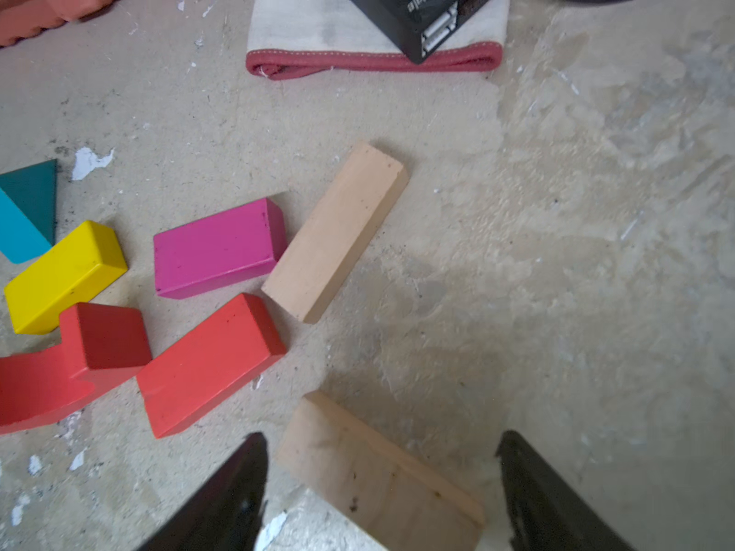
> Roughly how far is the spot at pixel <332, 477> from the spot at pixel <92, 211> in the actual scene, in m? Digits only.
0.195
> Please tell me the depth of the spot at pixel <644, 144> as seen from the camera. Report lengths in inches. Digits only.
4.8
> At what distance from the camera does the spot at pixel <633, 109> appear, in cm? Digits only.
12.6
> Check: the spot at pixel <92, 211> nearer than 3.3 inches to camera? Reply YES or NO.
NO
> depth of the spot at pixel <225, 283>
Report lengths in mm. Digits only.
152
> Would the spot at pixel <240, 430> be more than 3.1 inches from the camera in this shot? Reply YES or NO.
YES
